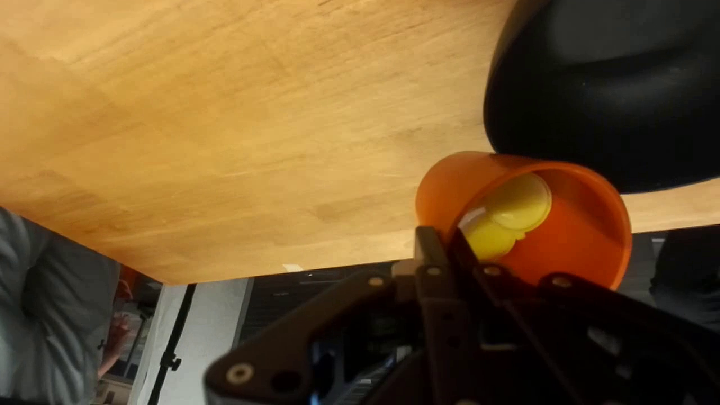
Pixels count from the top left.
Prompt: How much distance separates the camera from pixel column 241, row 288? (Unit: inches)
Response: 72.4 in

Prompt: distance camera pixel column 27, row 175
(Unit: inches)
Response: 17.0 in

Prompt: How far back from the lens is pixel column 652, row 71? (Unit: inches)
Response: 9.5 in

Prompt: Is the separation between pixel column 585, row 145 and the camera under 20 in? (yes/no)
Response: Yes

